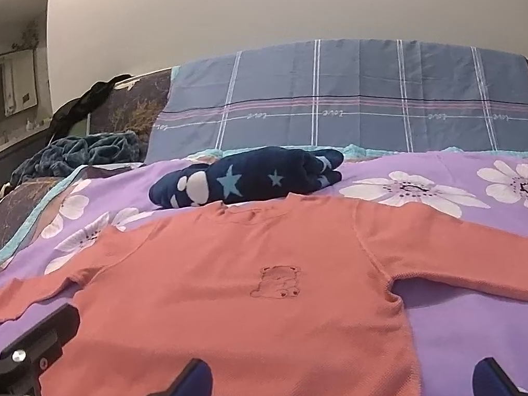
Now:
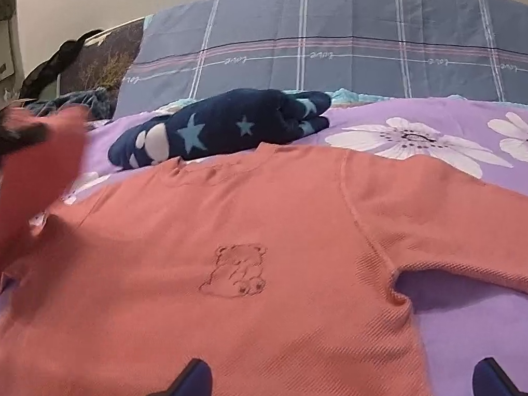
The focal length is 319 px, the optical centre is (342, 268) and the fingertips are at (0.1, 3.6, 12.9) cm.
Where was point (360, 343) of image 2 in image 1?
[365, 328]
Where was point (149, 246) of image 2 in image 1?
[205, 266]
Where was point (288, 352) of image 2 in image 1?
[316, 332]
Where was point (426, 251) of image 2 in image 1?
[413, 267]
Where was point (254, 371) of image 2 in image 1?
[291, 344]
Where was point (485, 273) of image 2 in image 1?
[455, 280]
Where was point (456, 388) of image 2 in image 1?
[433, 355]
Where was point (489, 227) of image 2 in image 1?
[461, 250]
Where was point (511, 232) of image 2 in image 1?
[478, 254]
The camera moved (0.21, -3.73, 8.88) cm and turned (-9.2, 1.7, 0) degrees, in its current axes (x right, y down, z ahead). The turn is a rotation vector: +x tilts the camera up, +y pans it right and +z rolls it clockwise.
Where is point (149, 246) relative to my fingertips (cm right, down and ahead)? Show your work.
Same point in image 1: (205, 266)
Lens distortion: too large to triangulate
Estimated depth: about 23.0 cm
Right of the camera: about -16.0 cm
Down from the camera: about -1.8 cm
Offset = (right, down, depth) - fingertips = (-16.0, -1.8, 23.0) - (0.1, 3.6, 12.9) = (-16.1, -5.4, 10.1) cm
Is that point where the fingertips would close? no
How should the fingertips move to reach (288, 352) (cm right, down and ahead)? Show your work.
Same point in image 1: (316, 332)
Lens distortion: small
Without the rotation = (316, 332) rotated by (9.2, -1.7, 0) degrees = (307, 280)
Parallax in y = 280 - 352 = -72 px
Pixels from centre = 280 - 268 = 12 px
Depth = (focal length * move down - pixels from centre * move ahead) / parallax = (319 * (-3.73) - 12 * 8.88) / (-72) = (-1189.87 - 106.56) / (-72) = -1296.43 / (-72) = 18.0 cm
Right of the camera: about -3.2 cm
Down from the camera: about 4.9 cm
Offset = (right, down, depth) - fingertips = (-3.2, 4.9, 18.0) - (0.1, 3.6, 12.9) = (-3.3, 1.3, 5.1) cm
Is that point where the fingertips would close? no
